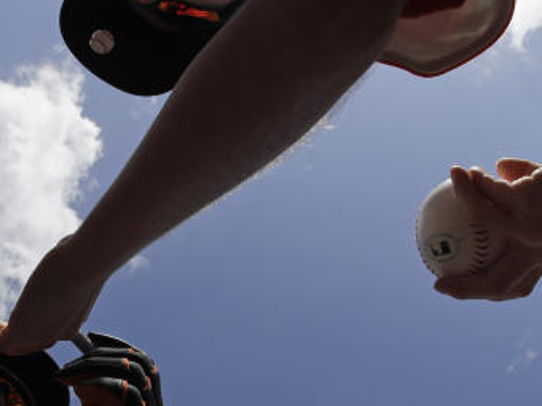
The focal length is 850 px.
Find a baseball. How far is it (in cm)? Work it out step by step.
Position in the image: (453, 236)
Edge pixels: (423, 203), (483, 269)
Size in pixels = √((483 − 423)² + (269 − 203)²) = 89 px
True size ≈ 6.2 cm
Distance from the camera = focal length × true size ÷ size in pixels = 850 × 6.2 ÷ 89 = 59.2 cm
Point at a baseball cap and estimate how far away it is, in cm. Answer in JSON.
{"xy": [131, 27], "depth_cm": 98.7}
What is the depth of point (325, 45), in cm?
39.4
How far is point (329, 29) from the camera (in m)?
0.39
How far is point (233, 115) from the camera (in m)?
0.40
